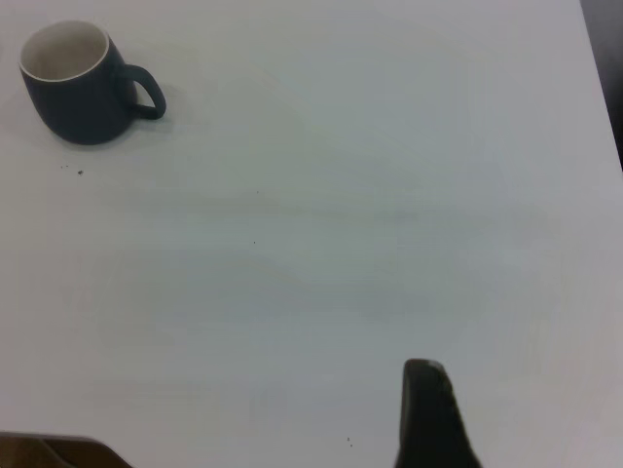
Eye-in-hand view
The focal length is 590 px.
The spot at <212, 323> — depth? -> 19.5 inches
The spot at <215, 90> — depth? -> 24.5 inches
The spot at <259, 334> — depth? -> 19.2 inches
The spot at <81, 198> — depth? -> 22.0 inches
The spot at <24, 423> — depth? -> 18.0 inches
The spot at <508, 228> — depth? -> 21.0 inches
